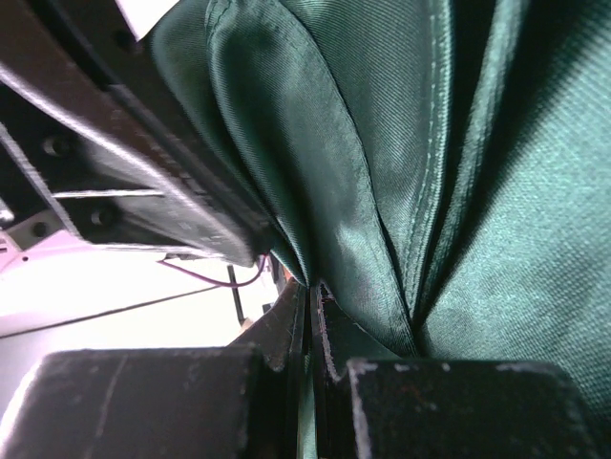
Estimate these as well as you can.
Operator: How much distance lies between point column 410, row 142 and point column 163, row 138, point to point? I need it in centimeters. Roughly is fine. Answer in a sentence.
Robot: It comes to 8 centimetres.
Operator: In this image, is point column 468, row 335 over 4.9 centimetres away from the camera? (yes/no)
Robot: Yes
Operator: Guess how far point column 410, row 142 is from the lens. I need it in centimeters. Roughly is fine. Answer in a sentence.
Robot: The camera is 9 centimetres from point column 410, row 142.
